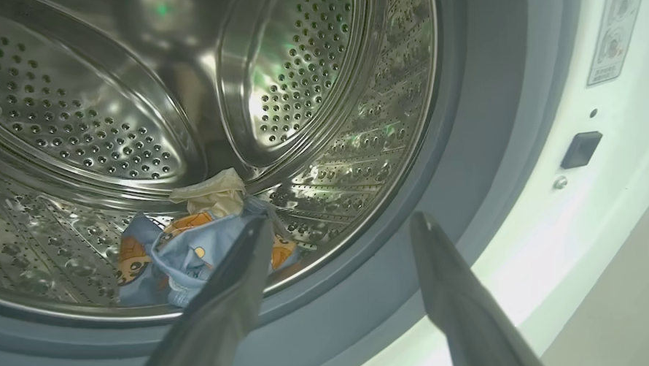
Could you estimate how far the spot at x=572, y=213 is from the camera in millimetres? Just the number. 219
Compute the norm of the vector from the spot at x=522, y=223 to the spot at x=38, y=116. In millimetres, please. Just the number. 505
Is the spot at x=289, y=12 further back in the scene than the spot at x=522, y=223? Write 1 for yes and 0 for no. 1
